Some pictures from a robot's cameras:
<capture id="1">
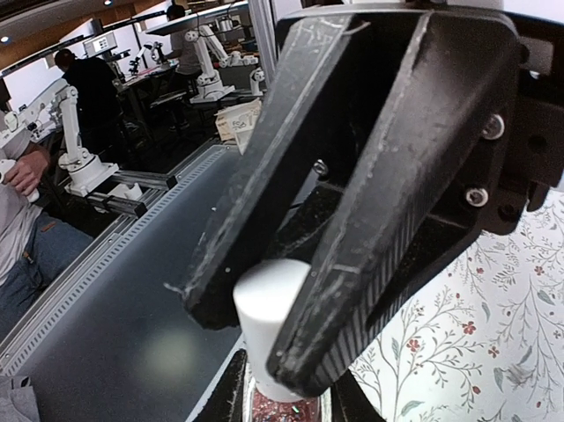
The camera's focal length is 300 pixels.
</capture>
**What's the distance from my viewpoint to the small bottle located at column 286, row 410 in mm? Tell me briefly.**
It's about 64mm away.

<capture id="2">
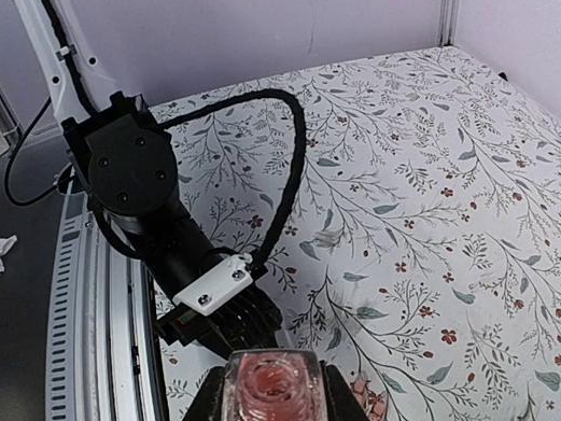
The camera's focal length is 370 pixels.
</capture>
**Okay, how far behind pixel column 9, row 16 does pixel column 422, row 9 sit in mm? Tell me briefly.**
By about 245mm.

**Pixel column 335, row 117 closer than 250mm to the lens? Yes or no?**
No

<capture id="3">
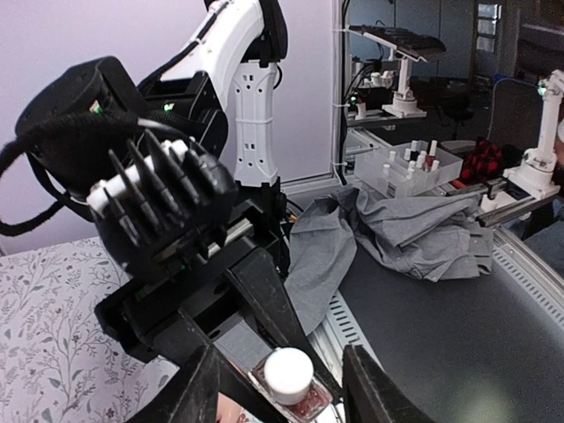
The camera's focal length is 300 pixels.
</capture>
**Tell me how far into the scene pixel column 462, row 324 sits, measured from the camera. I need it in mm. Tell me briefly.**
The depth is 389mm.

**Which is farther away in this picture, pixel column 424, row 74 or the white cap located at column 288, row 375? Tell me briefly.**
Farther: pixel column 424, row 74

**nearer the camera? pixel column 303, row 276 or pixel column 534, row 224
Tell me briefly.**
Pixel column 303, row 276 is nearer.

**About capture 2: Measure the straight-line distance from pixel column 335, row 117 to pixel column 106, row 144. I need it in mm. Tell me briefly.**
Around 425mm, point to point.

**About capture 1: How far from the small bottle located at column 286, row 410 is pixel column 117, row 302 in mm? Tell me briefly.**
Looks like 481mm.

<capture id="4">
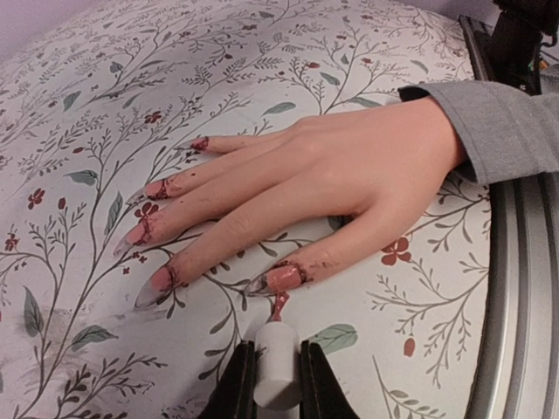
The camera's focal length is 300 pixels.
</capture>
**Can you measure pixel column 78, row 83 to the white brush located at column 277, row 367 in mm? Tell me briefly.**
It comes to 319mm.

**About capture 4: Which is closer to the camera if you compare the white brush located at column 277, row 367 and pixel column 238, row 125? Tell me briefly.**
The white brush located at column 277, row 367 is nearer.

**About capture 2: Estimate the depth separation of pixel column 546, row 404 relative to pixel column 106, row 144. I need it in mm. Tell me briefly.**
by 43mm

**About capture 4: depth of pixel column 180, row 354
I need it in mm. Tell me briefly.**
111mm or so.

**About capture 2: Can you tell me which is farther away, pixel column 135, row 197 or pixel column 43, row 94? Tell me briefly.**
Pixel column 43, row 94 is deeper.

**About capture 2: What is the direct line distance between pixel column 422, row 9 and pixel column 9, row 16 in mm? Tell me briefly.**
About 880mm apart.

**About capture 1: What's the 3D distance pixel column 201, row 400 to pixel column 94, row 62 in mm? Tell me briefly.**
About 3190mm apart.

